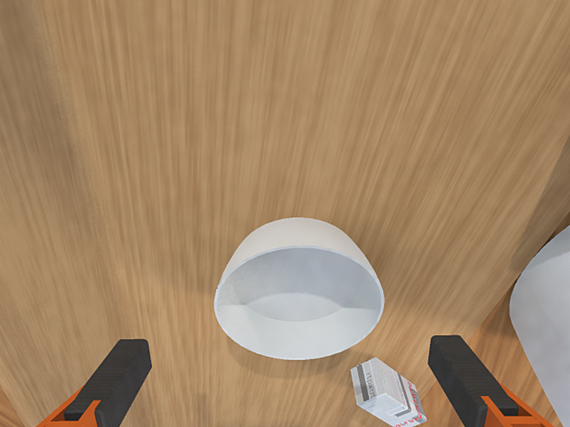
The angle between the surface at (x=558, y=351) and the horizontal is 84°.
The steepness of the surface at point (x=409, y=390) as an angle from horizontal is 90°.
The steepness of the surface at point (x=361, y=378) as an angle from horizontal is 90°.
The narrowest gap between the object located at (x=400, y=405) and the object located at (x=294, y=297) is 0.057 m.
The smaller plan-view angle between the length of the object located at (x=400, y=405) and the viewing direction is 43°.
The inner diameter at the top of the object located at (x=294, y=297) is 0.076 m.
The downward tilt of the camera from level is 57°.
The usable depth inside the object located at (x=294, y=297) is 0.021 m.
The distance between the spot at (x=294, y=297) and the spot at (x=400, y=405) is 0.106 m.
